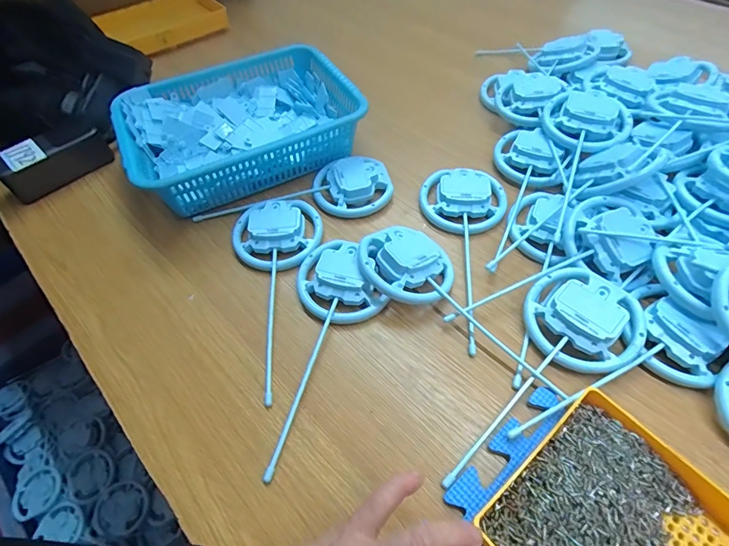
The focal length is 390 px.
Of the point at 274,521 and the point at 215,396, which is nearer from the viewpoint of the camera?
the point at 274,521

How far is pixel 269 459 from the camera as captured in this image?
332 millimetres

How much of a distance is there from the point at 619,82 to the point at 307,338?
54.1 centimetres

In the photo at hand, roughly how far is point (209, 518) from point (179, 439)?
0.244 feet

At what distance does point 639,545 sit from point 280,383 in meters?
0.297

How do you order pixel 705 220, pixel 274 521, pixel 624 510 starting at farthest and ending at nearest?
pixel 705 220, pixel 274 521, pixel 624 510

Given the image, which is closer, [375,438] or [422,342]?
[375,438]

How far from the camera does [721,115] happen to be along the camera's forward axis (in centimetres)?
46.6

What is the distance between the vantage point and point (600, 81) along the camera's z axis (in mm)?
546

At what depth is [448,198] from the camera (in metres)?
0.466

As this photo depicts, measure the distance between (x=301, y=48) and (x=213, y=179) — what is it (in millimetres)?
274

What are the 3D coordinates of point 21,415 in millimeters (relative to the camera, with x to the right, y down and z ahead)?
(-936, 390, 1064)

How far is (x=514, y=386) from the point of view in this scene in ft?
1.164

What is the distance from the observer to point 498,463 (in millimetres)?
326

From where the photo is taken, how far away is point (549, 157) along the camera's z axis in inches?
19.46

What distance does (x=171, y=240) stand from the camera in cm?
48.5

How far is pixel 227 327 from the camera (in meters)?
0.405

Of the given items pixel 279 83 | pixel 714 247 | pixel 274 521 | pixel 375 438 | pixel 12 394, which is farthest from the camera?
pixel 12 394

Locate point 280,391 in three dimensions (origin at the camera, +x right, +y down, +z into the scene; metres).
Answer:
(-0.079, 0.112, 0.366)

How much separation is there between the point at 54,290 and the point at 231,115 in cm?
30.9

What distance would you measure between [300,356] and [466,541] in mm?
212

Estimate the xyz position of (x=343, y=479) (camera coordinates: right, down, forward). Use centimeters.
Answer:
(-1.7, 17.1, 32.2)

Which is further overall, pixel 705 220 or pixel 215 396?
pixel 705 220
